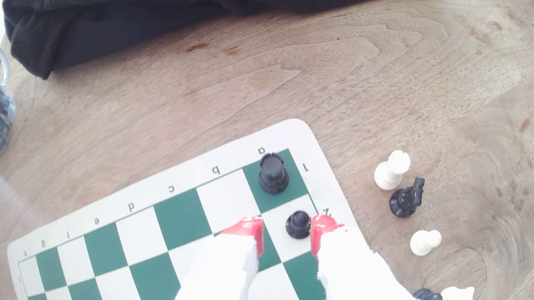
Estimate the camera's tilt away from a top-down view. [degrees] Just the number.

22

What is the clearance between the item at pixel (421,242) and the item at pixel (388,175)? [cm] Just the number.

3.8

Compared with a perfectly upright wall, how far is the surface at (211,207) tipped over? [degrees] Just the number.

89

